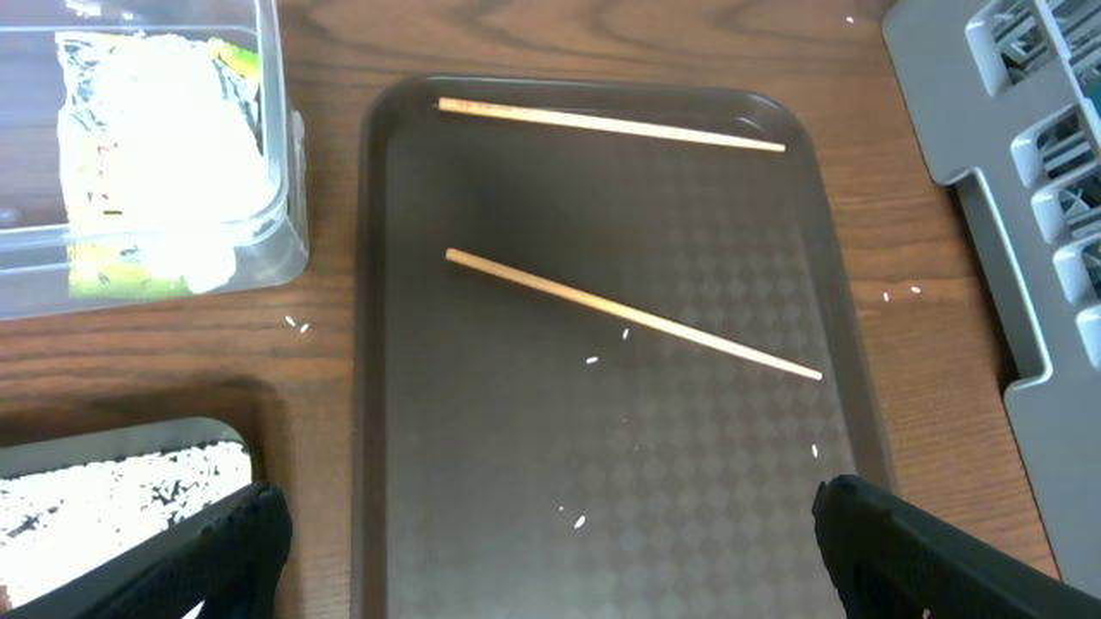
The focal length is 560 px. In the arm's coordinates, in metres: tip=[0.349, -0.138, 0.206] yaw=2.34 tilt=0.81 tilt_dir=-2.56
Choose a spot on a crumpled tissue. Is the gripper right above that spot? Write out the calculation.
Crumpled tissue: at (155, 155)
Spot straight below the gripper: (470, 504)
Error right in the image ≈ -0.154 m
Error up in the image ≈ 0.147 m
Image right, in the arm's axes = (cos(yaw), sin(yaw)) = (cos(2.34), sin(2.34)) = (-0.696, 0.718)
Image up, in the arm's axes = (-sin(yaw), cos(yaw)) = (-0.718, -0.696)
Move = error right × image right + error up × image up = -0.154 × (-0.696, 0.718) + 0.147 × (-0.718, -0.696) = (0.002, -0.213) m
New position = tip + move = (0.349, -0.138) + (0.002, -0.213) = (0.351, -0.351) m
Distance to move = √(0.002² + (-0.213)²) = 0.213 m
Lined up (within 0.02 m)? 0.213 ≥ 0.02, so no
